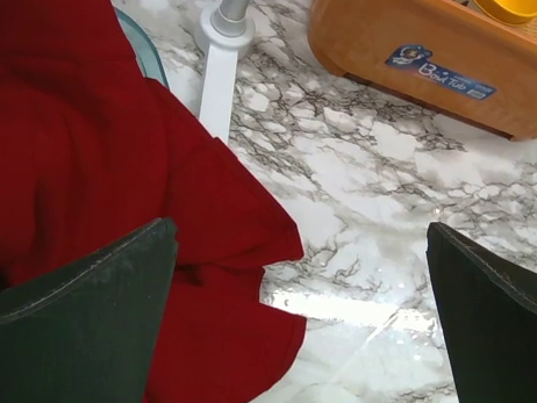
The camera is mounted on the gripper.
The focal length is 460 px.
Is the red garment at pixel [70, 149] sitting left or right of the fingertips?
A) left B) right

A

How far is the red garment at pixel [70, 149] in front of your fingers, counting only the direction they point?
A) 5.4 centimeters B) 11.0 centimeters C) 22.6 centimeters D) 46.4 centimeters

B

